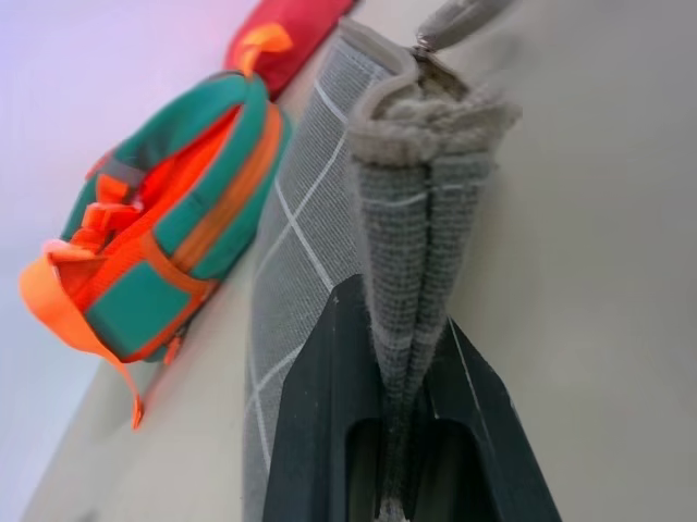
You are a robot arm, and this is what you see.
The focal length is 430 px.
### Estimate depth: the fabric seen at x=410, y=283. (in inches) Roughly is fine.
2

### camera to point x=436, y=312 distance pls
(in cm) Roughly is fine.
6

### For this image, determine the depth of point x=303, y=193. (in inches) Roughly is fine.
5

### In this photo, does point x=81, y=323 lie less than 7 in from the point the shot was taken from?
Nope

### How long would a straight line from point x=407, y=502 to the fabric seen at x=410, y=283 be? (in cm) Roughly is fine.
4

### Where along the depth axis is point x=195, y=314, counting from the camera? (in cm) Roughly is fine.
38

